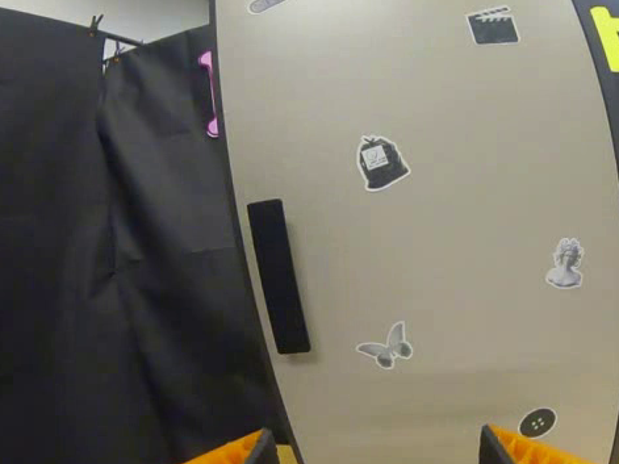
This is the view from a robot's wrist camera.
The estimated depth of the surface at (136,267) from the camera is 111.9 centimeters.
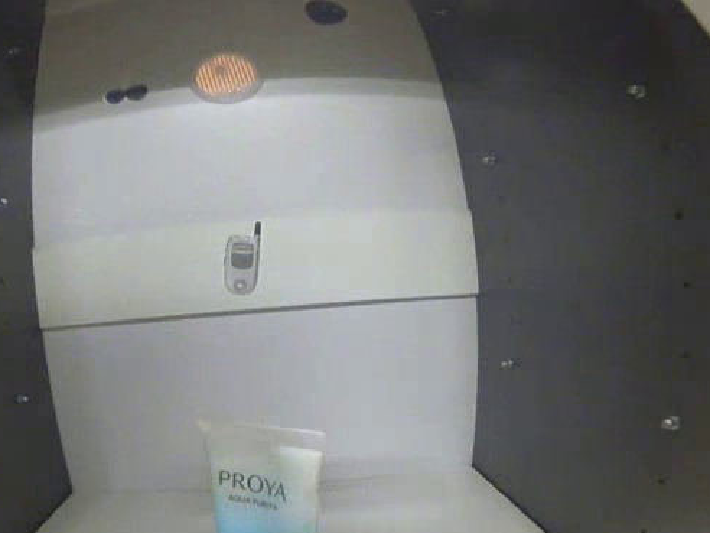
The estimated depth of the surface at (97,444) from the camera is 29.8 centimeters.
